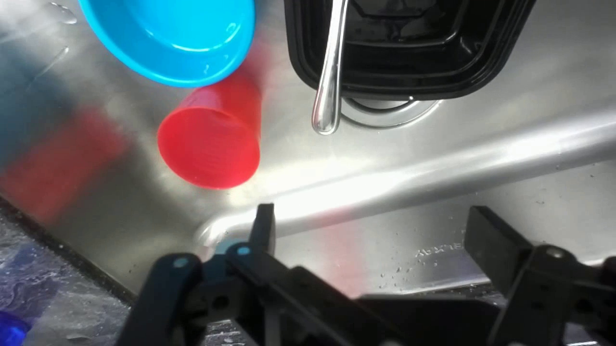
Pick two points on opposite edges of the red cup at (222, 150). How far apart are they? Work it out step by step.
True span ≈ 7.9 cm
Endpoints: (194, 90), (239, 184)
Apparent span = sqrt((239 - 194)^2 + (184 - 90)^2) = 104 px
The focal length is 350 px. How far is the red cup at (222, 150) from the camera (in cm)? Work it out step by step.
Depth = focal length * true span / apparent span = 350 * 7.9 / 104 = 26.6 cm
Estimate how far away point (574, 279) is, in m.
0.100
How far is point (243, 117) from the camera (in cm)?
26.2
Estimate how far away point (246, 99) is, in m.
0.288
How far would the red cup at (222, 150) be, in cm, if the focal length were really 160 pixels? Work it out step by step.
Depth = focal length * true span / apparent span = 160 * 7.9 / 104 = 12.2 cm
